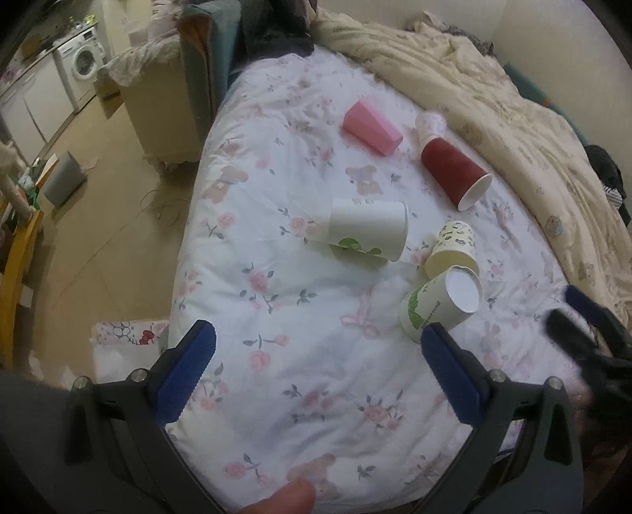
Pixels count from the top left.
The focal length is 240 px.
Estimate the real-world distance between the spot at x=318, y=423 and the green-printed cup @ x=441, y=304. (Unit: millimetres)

Around 164 millimetres.

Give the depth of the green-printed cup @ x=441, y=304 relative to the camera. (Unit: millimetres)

Around 204 millimetres.

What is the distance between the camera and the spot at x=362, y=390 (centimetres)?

Around 21.5 centimetres.

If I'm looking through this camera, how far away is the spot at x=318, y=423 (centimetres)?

Around 19.5 centimetres.

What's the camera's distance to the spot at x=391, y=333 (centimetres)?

Around 25.1 centimetres.

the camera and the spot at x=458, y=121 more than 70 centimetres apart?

No.

